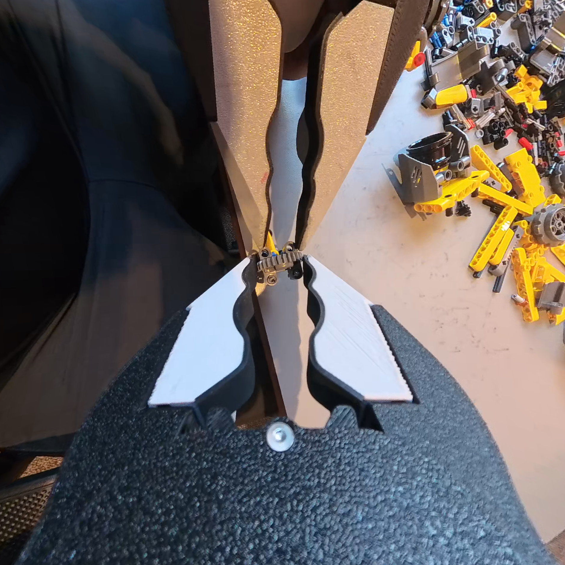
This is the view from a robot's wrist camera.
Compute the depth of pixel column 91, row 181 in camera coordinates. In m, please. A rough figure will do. 0.22m
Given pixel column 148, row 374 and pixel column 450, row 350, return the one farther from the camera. pixel column 450, row 350
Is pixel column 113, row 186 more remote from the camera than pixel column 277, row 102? yes
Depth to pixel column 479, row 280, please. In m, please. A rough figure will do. 0.22m
